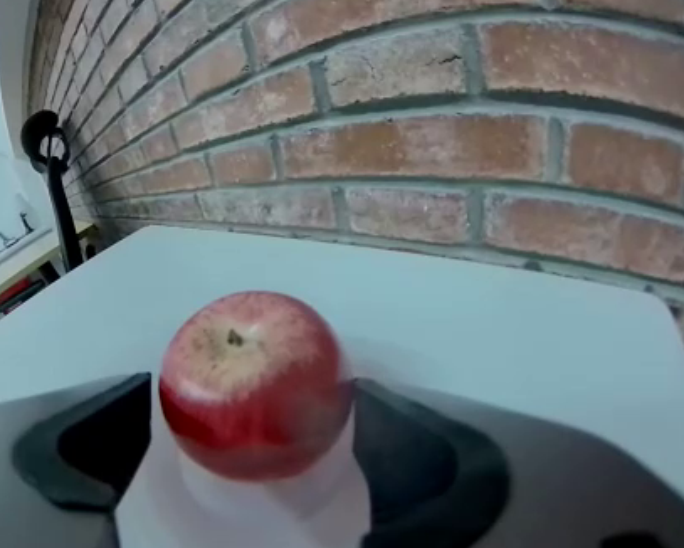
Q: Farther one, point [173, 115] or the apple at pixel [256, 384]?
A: point [173, 115]
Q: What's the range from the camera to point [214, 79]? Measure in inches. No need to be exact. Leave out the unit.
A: 8
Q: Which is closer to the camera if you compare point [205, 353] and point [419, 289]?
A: point [205, 353]
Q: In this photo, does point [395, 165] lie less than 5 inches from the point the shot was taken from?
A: no
